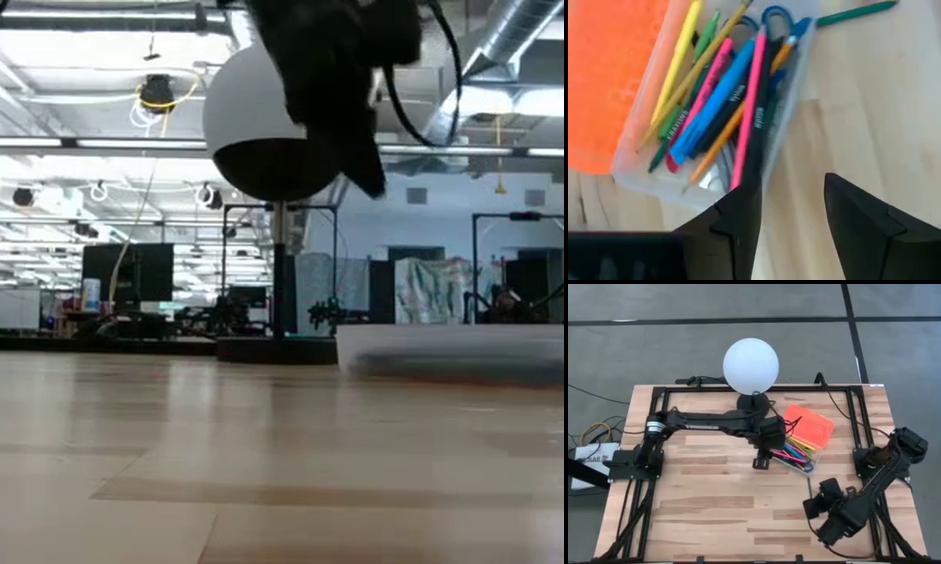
| gripper approach offset of the box at column 639, row 166 | 0.128 m |
| sideways offset of the box at column 639, row 166 from fingertips | 0.142 m to the left |
| fingertip proximity winner the blue-handled scissors at column 774, row 16 vs the pink-and-black pen at column 739, row 164 | The pink-and-black pen |
